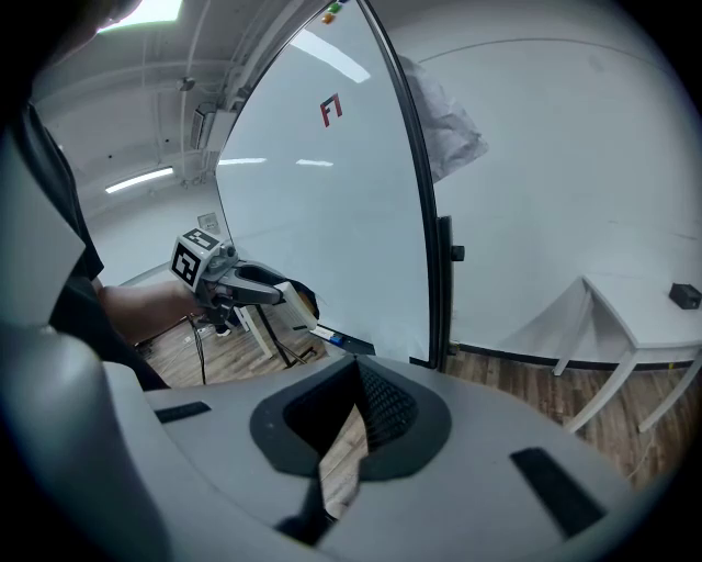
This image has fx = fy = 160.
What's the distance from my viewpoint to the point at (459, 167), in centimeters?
Somewhere near 20.4 centimeters.
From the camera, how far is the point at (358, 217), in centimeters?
It's about 31.1 centimeters away.
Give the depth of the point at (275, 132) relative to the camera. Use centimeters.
About 34.6 centimeters from the camera.
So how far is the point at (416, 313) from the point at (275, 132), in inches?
The distance is about 23.1 inches.
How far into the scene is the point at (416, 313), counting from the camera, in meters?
It's roughly 0.317 meters from the lens.
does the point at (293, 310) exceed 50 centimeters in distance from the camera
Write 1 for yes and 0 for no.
0
